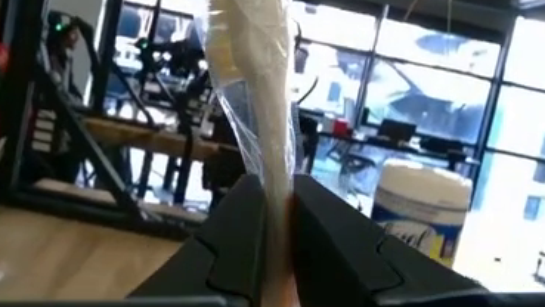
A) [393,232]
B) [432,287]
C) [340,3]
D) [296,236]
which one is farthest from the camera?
[340,3]

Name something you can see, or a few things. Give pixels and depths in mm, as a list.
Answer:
- wrapped toothbrush (248, 5): 114 mm

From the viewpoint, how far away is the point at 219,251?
7.1 centimetres

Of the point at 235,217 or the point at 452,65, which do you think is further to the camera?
the point at 452,65

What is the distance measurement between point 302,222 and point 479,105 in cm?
486.6

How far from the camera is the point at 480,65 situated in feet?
14.783

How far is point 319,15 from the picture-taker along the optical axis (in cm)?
439.1

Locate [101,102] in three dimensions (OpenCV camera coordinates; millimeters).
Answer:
(-723, -214, 1970)

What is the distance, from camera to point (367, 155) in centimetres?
395.3

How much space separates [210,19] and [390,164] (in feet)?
1.678

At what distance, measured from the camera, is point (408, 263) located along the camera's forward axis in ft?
0.226

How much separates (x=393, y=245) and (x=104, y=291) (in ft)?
1.781

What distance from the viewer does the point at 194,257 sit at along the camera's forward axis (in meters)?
0.068

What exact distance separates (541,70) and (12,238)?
4840mm

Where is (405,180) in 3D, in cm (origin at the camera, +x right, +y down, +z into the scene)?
(15.1, 3.0, 56.7)

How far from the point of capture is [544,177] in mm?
4494

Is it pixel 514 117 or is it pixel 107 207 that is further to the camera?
pixel 514 117

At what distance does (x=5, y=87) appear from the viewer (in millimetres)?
699
